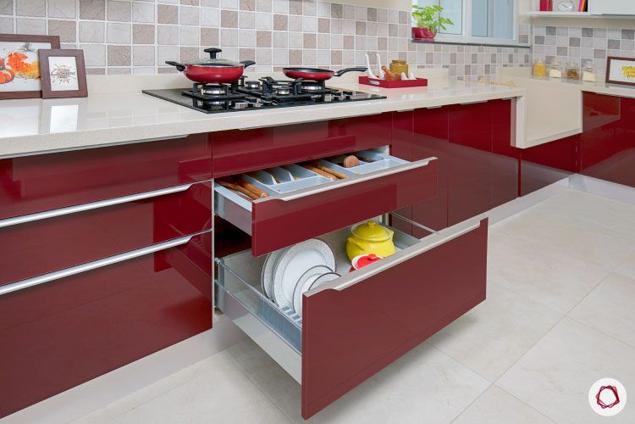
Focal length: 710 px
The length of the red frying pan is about 1.2 ft.
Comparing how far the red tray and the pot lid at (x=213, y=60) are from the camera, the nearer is the pot lid.
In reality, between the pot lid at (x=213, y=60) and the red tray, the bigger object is the red tray.
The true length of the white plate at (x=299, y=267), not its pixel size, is 0.9 ft.
